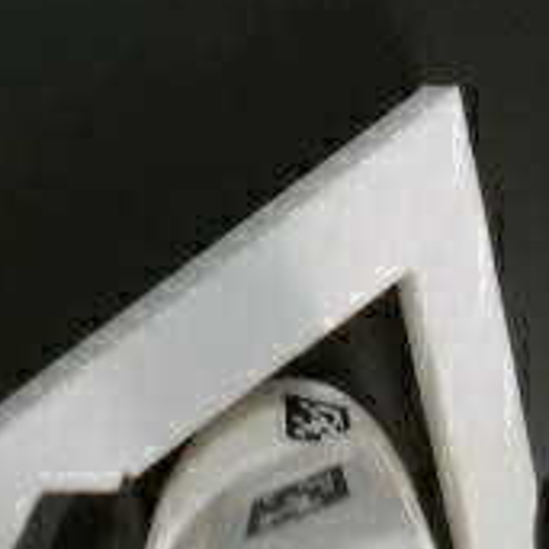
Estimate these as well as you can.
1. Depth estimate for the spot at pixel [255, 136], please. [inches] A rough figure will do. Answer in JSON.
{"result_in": 6}
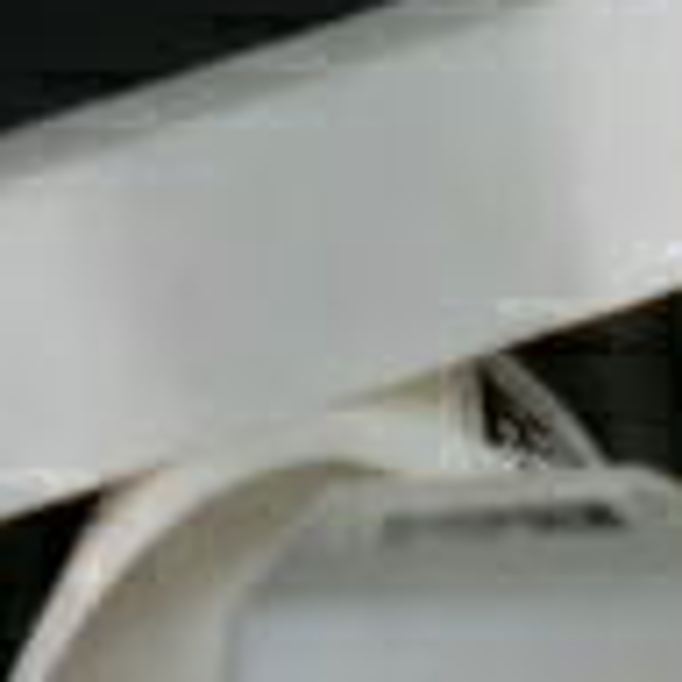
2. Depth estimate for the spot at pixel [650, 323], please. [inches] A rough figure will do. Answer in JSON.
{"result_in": 6}
